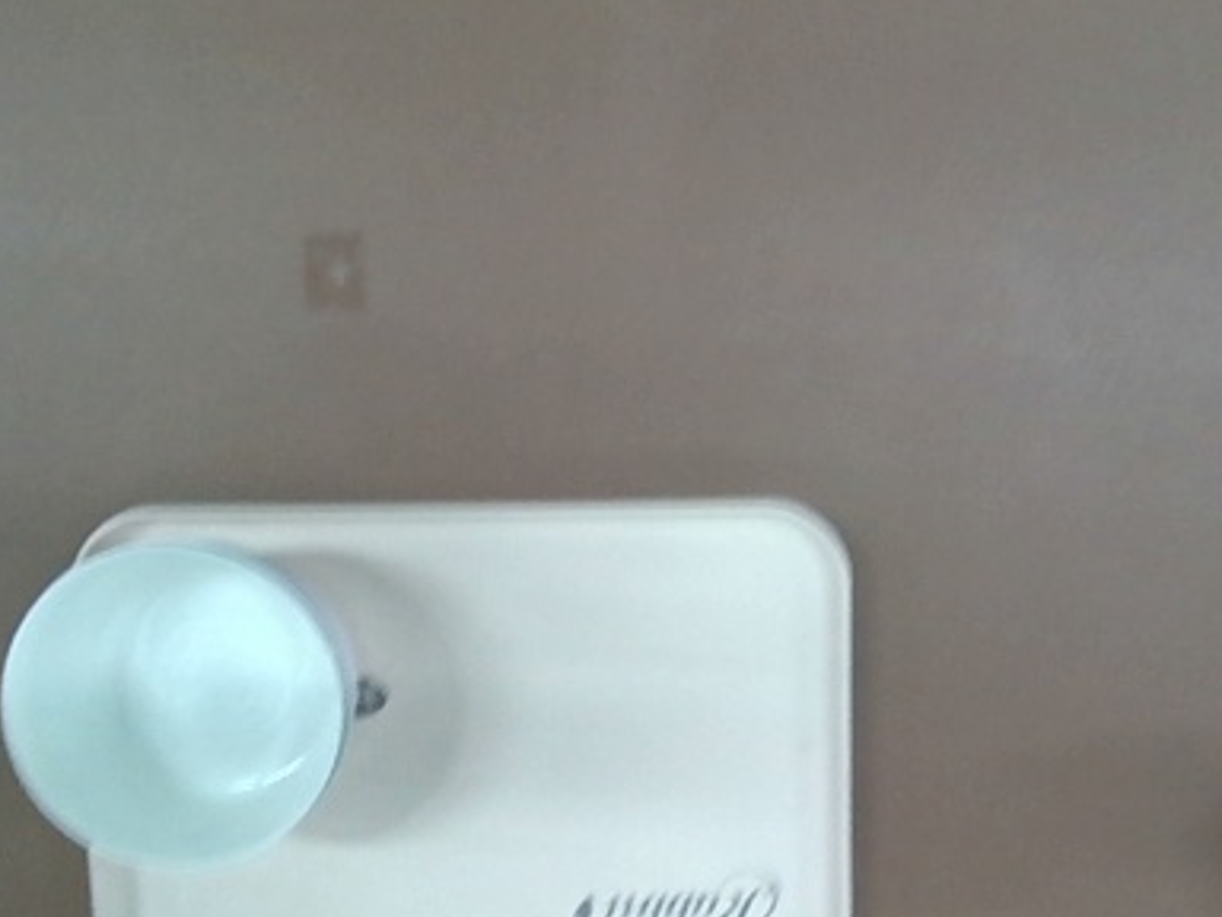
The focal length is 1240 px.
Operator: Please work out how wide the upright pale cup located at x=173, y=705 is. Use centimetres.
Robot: 12.3
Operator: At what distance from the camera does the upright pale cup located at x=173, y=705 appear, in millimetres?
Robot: 482
